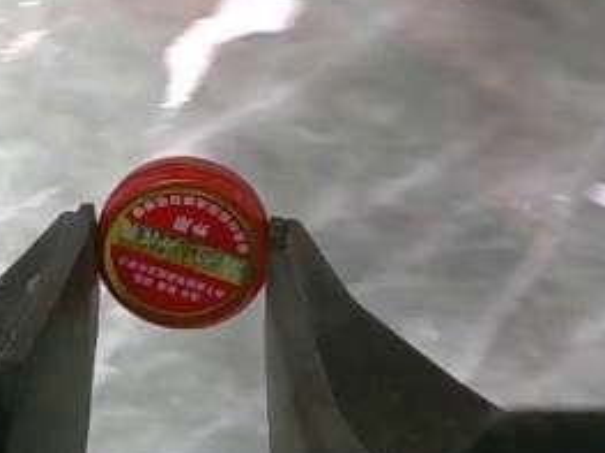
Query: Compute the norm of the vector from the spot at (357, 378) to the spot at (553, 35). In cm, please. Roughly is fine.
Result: 12
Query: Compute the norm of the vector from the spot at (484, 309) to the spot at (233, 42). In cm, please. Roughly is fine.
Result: 8
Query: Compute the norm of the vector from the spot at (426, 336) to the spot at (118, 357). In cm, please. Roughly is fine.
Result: 7
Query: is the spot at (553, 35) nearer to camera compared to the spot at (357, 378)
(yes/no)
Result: No
